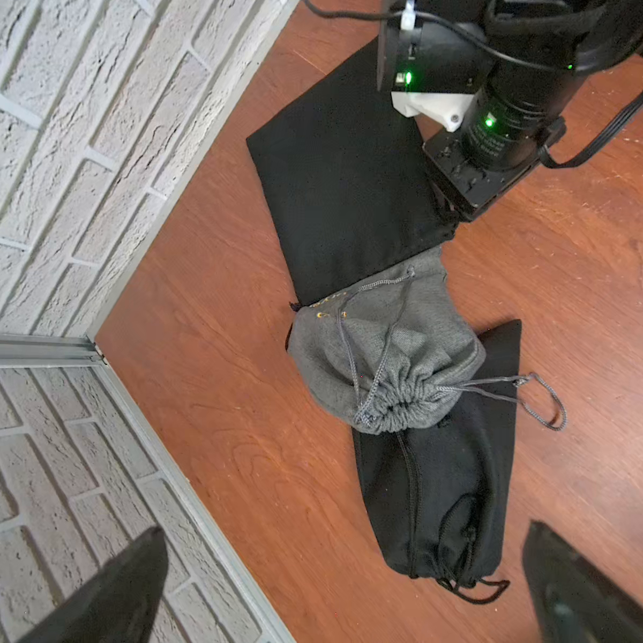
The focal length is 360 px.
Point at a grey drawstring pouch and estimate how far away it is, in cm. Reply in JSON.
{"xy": [387, 355], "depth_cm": 33.3}
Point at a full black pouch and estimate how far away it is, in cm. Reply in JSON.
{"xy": [438, 500], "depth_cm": 32.0}
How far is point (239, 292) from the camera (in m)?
0.498
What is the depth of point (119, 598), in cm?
7.4
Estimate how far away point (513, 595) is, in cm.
35.3
